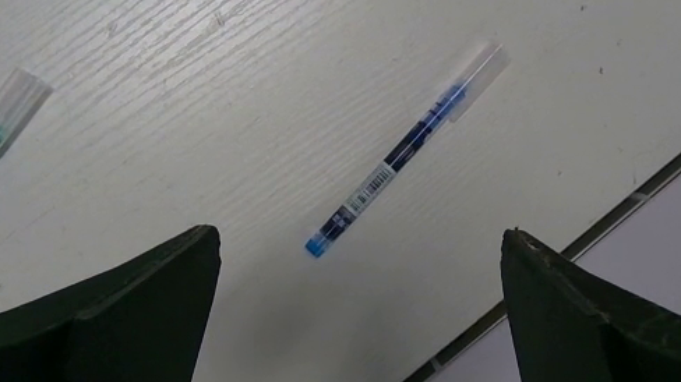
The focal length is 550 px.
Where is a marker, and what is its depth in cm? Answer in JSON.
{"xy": [491, 60], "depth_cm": 28.5}
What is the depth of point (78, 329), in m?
0.082
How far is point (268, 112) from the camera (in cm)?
26.6
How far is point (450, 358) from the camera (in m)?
0.298
